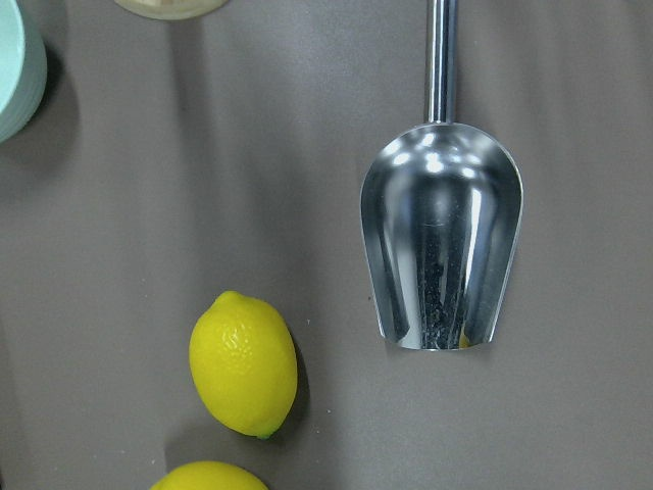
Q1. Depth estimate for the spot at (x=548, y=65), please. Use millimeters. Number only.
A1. 319

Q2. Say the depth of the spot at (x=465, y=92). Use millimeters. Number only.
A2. 325

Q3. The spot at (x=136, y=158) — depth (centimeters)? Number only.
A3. 35.0

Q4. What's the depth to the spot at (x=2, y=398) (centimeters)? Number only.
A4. 35.9

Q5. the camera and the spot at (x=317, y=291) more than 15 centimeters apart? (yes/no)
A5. yes

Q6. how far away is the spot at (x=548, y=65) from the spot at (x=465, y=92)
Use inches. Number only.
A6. 2.2

